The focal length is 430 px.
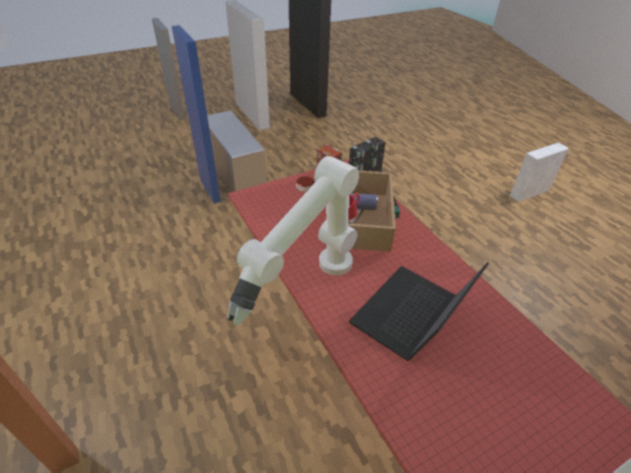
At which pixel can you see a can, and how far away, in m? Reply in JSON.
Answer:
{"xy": [367, 202], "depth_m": 1.795}

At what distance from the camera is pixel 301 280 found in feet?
5.158

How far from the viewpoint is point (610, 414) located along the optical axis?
1.216 meters

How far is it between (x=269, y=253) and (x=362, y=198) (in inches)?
26.53

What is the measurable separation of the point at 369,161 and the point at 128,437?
155.2 cm

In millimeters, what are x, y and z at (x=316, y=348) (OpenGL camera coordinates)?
(7, -549, -2107)

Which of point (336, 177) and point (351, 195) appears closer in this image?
point (336, 177)

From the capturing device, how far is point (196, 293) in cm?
235.3

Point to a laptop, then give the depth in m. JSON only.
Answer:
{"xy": [408, 311], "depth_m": 1.458}

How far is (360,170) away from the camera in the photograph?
6.247 feet

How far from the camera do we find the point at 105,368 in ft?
6.573

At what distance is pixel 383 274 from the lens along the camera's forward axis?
1.603 meters

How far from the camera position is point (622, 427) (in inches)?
46.83

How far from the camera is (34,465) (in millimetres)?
1682

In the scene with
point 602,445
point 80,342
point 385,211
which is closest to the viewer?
point 602,445

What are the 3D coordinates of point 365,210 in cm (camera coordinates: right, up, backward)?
(21.8, 11.4, -188.3)

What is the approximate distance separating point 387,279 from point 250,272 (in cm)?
55.7

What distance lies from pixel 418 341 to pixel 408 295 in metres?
0.192

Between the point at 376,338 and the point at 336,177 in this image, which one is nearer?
the point at 336,177

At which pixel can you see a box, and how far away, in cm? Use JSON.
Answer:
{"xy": [368, 155], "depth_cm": 190.4}
